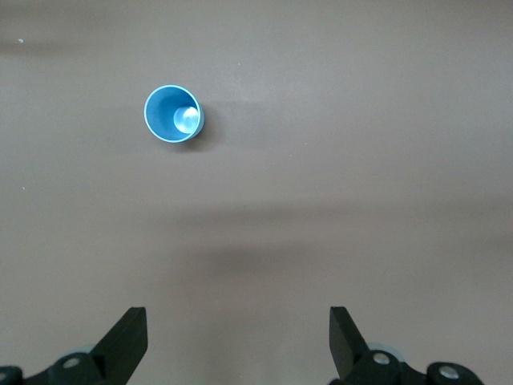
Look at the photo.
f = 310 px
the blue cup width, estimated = 9.2 centimeters
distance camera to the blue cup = 52.2 centimeters
